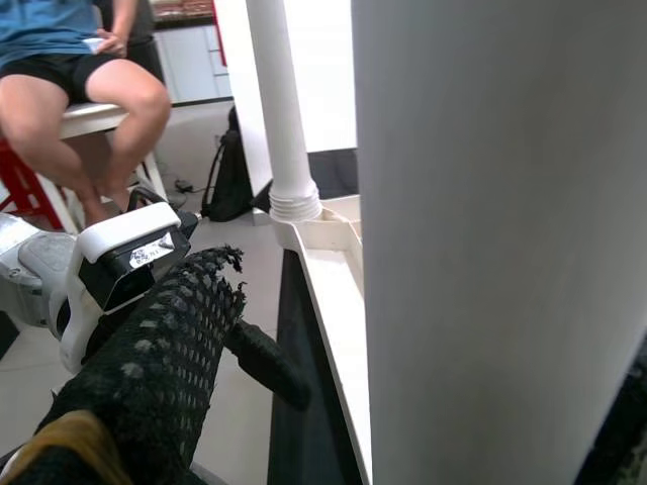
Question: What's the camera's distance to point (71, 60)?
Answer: 44.0 inches

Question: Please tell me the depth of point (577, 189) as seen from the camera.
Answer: 1.8 inches

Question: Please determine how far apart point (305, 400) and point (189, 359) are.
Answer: 6.4 inches

